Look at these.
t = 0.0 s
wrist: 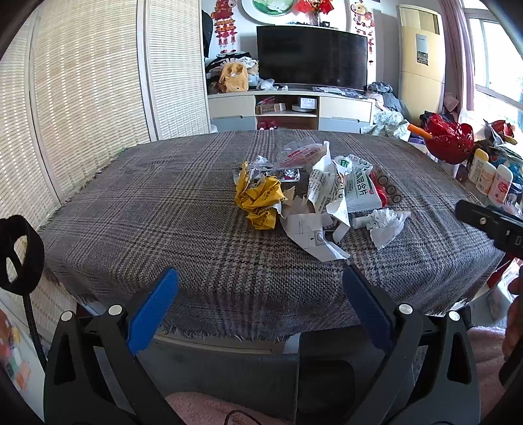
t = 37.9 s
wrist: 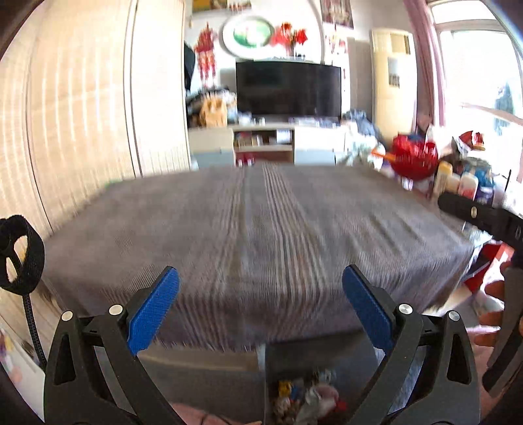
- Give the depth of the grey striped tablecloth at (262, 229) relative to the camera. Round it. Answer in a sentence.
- In this image, the depth of the grey striped tablecloth at (262, 229) is roughly 32 centimetres.
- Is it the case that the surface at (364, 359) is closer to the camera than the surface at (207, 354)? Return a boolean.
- true
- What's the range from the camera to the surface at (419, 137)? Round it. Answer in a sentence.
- The distance between the lens and the surface at (419, 137) is 140 centimetres.
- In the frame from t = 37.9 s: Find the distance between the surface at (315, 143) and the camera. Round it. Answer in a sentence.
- From the lens, the surface at (315, 143) is about 157 centimetres away.
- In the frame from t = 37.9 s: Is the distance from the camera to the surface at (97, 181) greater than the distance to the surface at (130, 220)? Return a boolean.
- true
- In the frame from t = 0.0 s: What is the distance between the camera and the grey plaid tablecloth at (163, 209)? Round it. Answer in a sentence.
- The camera sees the grey plaid tablecloth at (163, 209) at a depth of 27 centimetres.
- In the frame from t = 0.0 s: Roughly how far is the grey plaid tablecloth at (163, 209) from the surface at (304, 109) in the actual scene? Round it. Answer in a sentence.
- Measured in 3D, the distance from the grey plaid tablecloth at (163, 209) to the surface at (304, 109) is 152 centimetres.
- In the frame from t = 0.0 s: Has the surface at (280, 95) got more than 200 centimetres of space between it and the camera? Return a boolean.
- false
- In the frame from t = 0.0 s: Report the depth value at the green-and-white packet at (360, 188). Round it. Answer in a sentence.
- The camera depth at the green-and-white packet at (360, 188) is 24 centimetres.
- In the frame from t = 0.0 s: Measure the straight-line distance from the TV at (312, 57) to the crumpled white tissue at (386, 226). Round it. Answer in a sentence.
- The 3D distance between the TV at (312, 57) and the crumpled white tissue at (386, 226) comes to 190 centimetres.
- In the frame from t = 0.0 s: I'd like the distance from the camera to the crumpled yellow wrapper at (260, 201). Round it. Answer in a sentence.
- From where the picture was taken, the crumpled yellow wrapper at (260, 201) is about 21 centimetres away.
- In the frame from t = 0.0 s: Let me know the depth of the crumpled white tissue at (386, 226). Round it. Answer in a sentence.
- The camera's distance to the crumpled white tissue at (386, 226) comes out to 20 centimetres.
